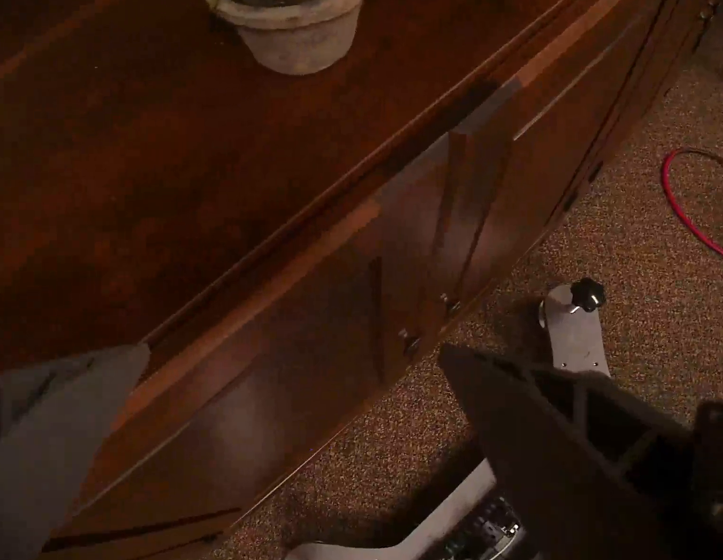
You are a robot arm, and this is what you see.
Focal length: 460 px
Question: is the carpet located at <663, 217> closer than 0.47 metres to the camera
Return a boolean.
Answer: False

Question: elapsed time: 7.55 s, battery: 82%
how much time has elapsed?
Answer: 7.55 s

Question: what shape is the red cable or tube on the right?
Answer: a curved loop

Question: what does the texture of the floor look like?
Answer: speckled brown carpet

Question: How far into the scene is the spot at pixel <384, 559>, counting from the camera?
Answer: About 0.753 metres.

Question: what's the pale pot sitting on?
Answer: it's on top of a dark reddish-brown wooden cabinet.

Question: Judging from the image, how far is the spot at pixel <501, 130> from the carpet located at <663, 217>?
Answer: About 0.971 metres.

